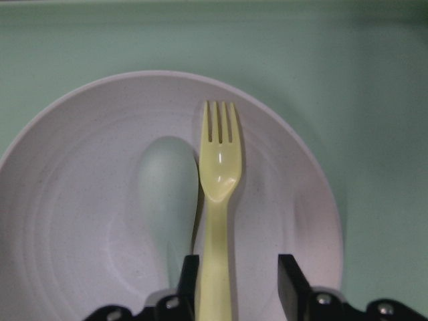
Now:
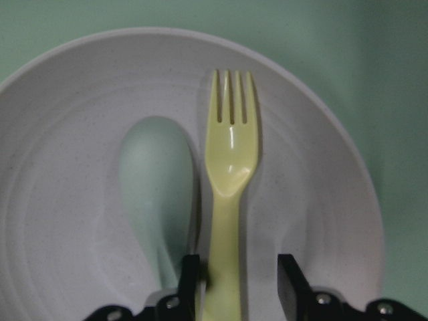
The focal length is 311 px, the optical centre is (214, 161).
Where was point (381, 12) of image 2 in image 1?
[338, 52]
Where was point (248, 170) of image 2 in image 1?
[233, 180]
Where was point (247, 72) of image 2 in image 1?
[231, 103]
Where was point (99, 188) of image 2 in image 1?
[112, 197]
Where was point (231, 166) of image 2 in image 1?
[220, 176]
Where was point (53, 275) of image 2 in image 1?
[73, 271]
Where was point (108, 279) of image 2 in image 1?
[120, 273]
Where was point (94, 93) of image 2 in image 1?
[109, 120]
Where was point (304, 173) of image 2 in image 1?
[279, 182]
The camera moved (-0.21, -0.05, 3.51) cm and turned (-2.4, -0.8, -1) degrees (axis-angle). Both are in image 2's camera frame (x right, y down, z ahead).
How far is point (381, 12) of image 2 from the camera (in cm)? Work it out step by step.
Same point in image 1: (338, 52)
Lens distortion: small
Without the rotation = (338, 52) rotated by (2.4, 0.8, 1) degrees = (347, 39)
Shift in x = 347 − 381 = -34 px
Pixels from centre = 347 − 214 = 133 px
Depth = (focal length × move right − pixels from centre × move ahead) / shift = (311 × (-0.21) − 133 × 3.51) / (-34) = (-65.31 − 466.83) / (-34) = -532.14 / (-34) = 15.7 cm
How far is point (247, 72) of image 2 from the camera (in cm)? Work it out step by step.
Same point in image 1: (231, 103)
Lens distortion: small
Without the rotation = (231, 103) rotated by (2.4, 0.8, 1) degrees = (237, 90)
Shift in y = 90 − 72 = 18 px
Pixels from centre = 90 − 161 = -71 px
Depth = (focal length × move down − pixels from centre × move ahead) / shift = (311 × (-0.05) − (-71) × 3.51) / 18 = (-15.55 − (-249.21)) / 18 = 233.66 / 18 = 13.0 cm
